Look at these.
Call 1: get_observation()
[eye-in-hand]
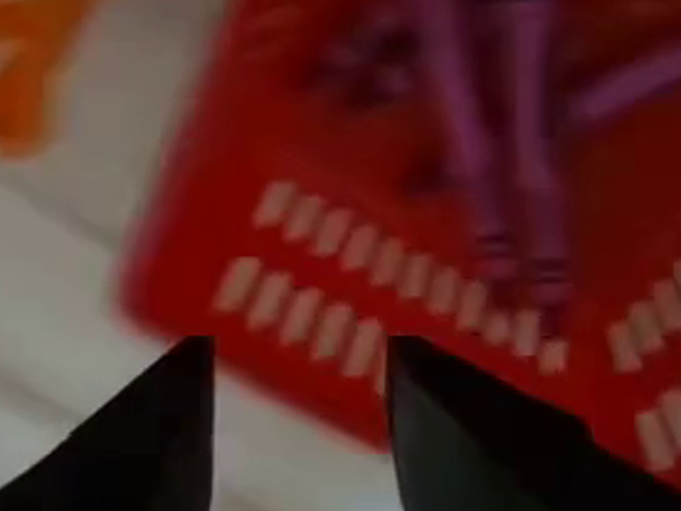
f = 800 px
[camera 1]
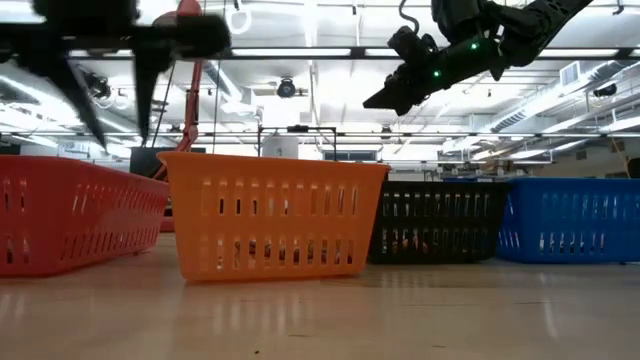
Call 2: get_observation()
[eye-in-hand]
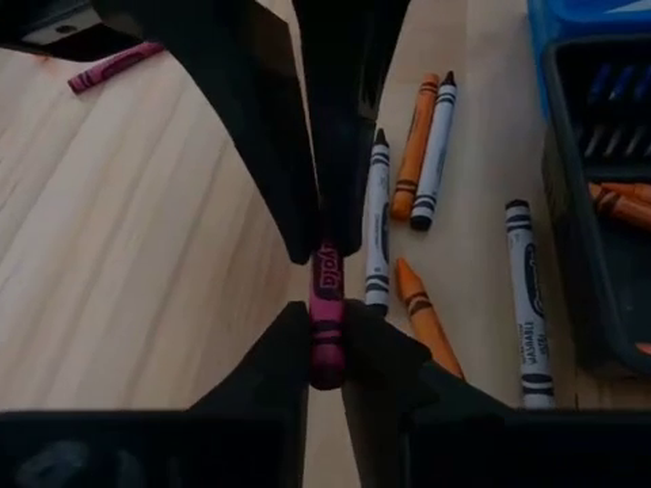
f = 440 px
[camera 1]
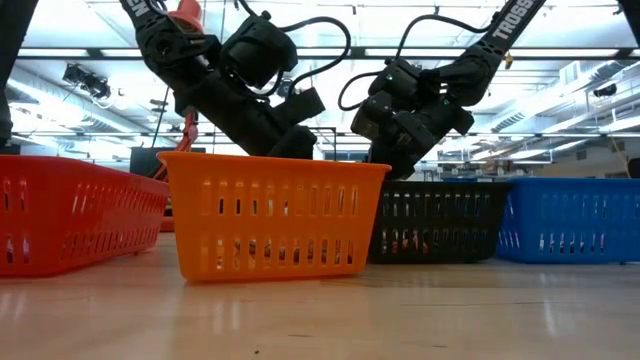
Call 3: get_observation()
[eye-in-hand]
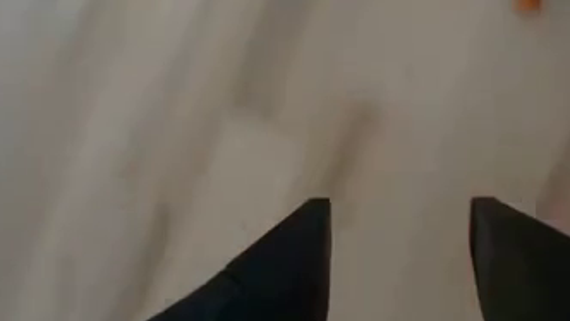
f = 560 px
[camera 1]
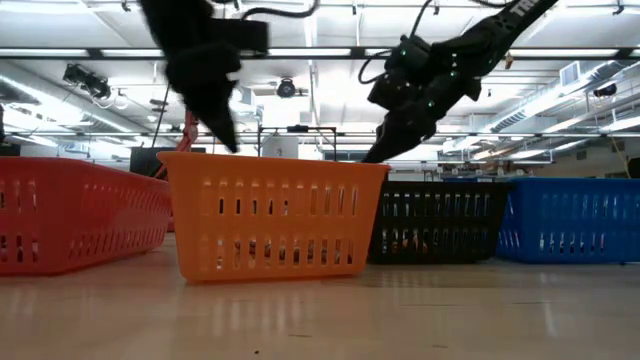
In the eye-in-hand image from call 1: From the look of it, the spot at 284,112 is 7 inches from the camera.
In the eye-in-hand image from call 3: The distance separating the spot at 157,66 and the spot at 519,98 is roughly 6 inches.
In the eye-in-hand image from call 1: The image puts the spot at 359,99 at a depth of 7 inches.
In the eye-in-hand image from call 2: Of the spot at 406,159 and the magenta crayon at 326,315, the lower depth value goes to the magenta crayon at 326,315.
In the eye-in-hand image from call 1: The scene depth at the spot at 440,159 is 7 inches.
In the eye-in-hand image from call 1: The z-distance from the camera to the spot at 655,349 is 7 inches.
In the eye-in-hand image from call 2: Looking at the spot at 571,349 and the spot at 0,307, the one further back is the spot at 0,307.
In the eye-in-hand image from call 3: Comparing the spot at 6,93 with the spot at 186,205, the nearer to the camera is the spot at 186,205.
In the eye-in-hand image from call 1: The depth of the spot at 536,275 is 7 inches.
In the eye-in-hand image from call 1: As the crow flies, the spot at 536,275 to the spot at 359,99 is 2 inches.
